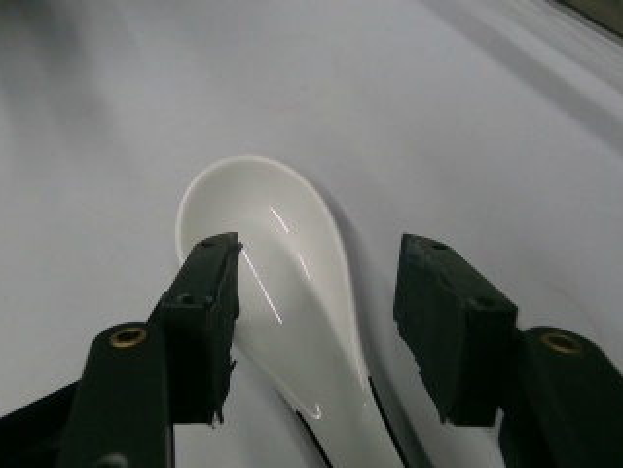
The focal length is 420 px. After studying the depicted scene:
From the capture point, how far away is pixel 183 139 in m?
0.155

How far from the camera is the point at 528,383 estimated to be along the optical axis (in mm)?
64

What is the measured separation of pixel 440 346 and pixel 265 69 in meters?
0.127

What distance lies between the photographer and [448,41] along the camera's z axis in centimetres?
15.5

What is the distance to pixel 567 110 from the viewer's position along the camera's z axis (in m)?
0.135

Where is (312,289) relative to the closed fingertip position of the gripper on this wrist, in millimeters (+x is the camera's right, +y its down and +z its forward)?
(1, 9, 8)

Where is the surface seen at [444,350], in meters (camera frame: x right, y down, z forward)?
(0.023, 0.021, 0.077)

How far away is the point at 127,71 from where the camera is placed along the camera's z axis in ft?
0.582

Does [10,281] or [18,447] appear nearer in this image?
[18,447]

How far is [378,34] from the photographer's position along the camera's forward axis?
163 mm

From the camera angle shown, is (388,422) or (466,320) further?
(388,422)

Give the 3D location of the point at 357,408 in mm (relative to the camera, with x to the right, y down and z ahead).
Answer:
(11, 43, 106)

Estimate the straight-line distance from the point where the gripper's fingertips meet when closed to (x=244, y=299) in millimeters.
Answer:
23

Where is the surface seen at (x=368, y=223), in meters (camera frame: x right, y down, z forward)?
(0.017, -0.003, 0.128)

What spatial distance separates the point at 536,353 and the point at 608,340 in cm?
5.4

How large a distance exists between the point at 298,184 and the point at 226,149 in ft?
0.118

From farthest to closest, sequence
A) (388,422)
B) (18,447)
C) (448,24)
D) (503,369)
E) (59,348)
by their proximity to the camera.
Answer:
(448,24) → (59,348) → (388,422) → (503,369) → (18,447)

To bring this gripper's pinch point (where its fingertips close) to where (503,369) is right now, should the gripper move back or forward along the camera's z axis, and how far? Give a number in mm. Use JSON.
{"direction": "back", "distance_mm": 41}

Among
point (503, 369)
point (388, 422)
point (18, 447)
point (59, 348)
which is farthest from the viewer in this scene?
point (59, 348)

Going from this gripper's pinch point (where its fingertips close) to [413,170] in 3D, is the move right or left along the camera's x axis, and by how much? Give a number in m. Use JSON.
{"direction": "right", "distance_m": 0.032}

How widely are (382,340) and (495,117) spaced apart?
0.079 meters

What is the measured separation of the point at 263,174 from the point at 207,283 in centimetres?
6.3

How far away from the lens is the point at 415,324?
0.090 metres

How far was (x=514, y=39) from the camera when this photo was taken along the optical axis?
0.493 ft

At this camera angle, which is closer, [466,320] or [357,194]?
[466,320]

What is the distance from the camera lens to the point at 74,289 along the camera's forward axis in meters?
0.133

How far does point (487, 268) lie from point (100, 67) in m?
0.176
